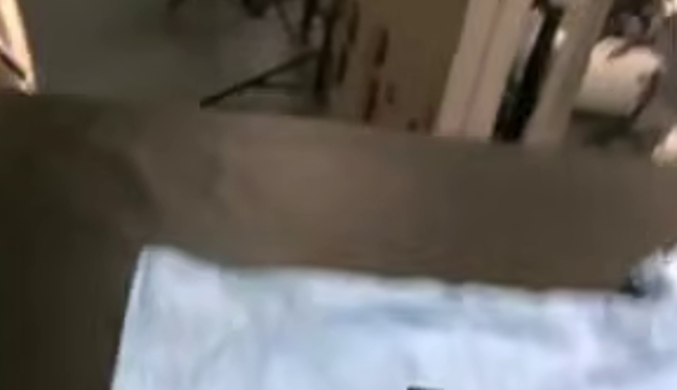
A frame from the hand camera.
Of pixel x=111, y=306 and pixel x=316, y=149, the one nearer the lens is pixel x=111, y=306.
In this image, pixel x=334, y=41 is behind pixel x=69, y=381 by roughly 160.8 cm.
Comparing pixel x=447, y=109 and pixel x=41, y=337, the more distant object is pixel x=447, y=109.
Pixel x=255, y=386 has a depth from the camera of 36.8 cm.
